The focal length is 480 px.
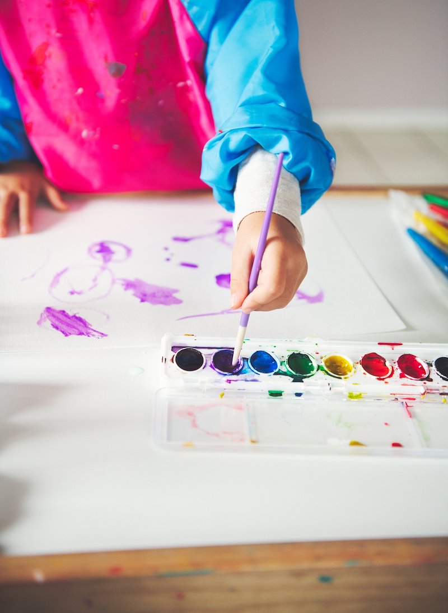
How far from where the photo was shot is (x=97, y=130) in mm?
584

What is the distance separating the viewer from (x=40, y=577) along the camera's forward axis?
269mm

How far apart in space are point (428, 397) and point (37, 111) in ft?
1.74

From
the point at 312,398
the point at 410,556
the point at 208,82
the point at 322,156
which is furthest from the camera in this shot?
the point at 208,82

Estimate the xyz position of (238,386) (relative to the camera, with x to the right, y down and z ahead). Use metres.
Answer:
(0.01, 0.06, 0.39)

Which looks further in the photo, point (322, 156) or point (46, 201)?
point (46, 201)

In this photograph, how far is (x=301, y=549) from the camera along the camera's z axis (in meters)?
0.29

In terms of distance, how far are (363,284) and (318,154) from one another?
0.15 metres

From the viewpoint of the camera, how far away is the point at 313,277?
53 cm

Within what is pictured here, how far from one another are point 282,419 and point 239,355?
64 millimetres

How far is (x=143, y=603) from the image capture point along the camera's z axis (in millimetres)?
292

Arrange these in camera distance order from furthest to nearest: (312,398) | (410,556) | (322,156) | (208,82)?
(208,82) → (322,156) → (312,398) → (410,556)

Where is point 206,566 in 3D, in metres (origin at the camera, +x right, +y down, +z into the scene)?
(-0.01, 0.15, 0.28)

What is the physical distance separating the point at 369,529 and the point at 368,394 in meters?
0.12

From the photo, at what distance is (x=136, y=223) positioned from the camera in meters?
0.59

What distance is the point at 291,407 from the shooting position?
0.38m

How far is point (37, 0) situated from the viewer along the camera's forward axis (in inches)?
20.4

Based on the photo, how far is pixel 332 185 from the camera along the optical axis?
2.30 ft

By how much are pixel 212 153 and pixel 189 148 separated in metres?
0.16

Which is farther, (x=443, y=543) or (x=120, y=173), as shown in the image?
(x=120, y=173)

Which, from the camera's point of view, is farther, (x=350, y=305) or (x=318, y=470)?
(x=350, y=305)

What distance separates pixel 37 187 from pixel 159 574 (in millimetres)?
501

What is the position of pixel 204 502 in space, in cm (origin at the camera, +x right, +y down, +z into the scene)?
(-1, 13, 32)
